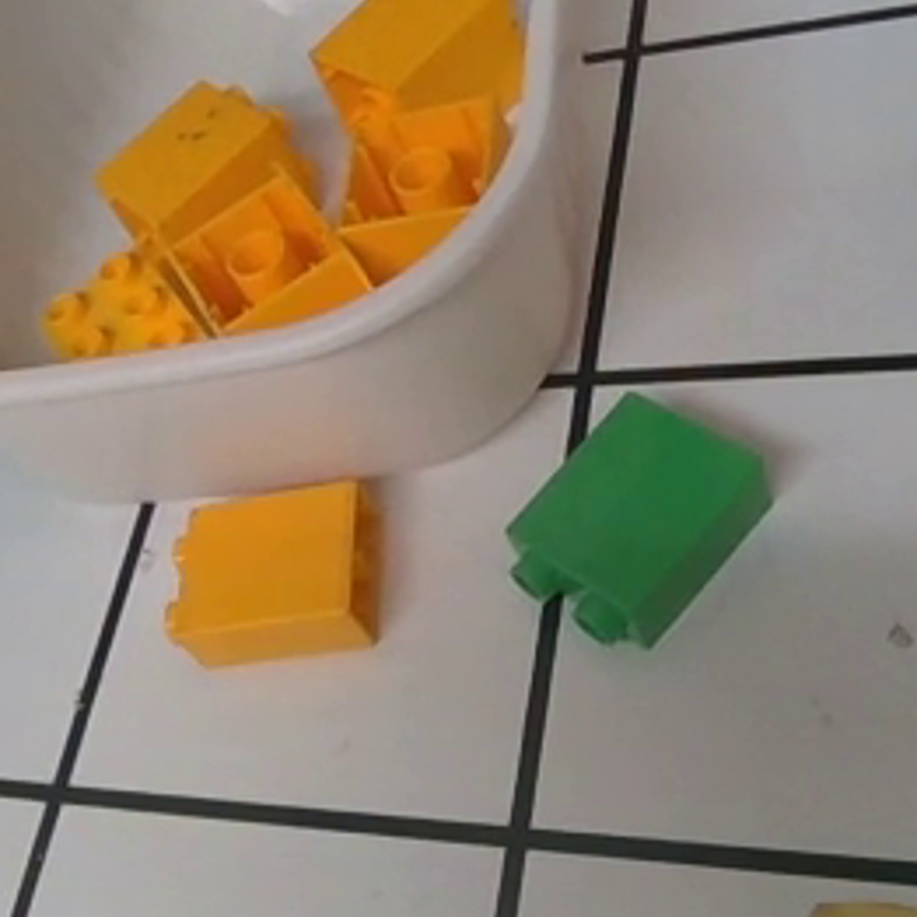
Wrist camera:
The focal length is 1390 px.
Suppose the picture is reflected across a vertical line. Would the loose yellow lego seen at (271, 572) then sit to the right or left of the green lego seen at (635, 512)?
Right.
A box must be placed so both the loose yellow lego seen at (271, 572) and the green lego seen at (635, 512) are to its left in the image. Which one should it sit just beside, the loose yellow lego seen at (271, 572) or the green lego seen at (635, 512)?
The green lego.
Which half of the photo should I crop off to remove the part of the white container seen at (243, 418), left or right?
Left.
